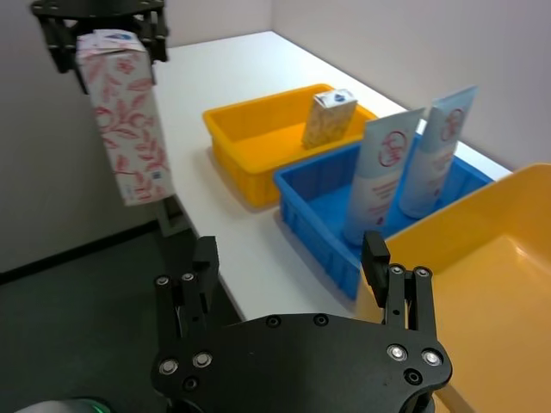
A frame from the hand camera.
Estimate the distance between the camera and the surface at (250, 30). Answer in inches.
39.7
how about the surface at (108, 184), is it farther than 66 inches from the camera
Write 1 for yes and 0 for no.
0
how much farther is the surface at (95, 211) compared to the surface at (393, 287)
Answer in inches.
39.2
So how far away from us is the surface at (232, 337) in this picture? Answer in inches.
4.5
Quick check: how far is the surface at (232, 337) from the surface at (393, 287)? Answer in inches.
2.9
